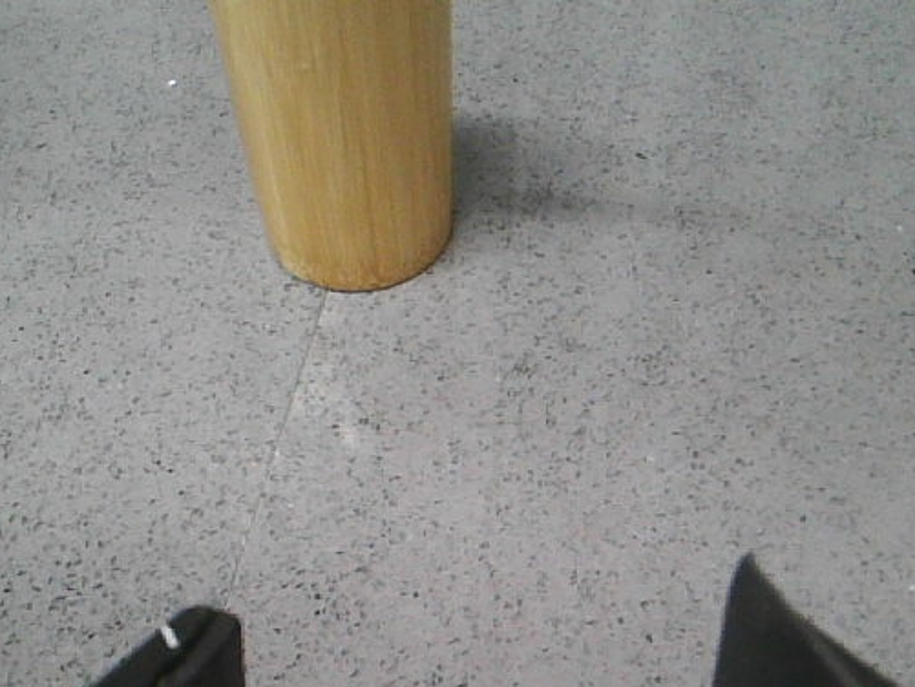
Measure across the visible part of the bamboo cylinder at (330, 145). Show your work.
True size ≈ 7.6 cm
Edges: (245, 146), (451, 144)
Size in pixels = √((451 - 245)² + (146 - 144)²) = 206 px
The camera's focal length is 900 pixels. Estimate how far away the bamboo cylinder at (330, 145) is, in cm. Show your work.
Depth = focal length · true size / size in pixels = 900 · 7.6 / 206 = 33.2 cm
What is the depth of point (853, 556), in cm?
29.9
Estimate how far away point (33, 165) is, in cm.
41.5
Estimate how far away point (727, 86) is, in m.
0.440
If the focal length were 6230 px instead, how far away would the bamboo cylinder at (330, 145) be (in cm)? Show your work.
Depth = focal length · true size / size in pixels = 6230 · 7.6 / 206 = 229.8 cm
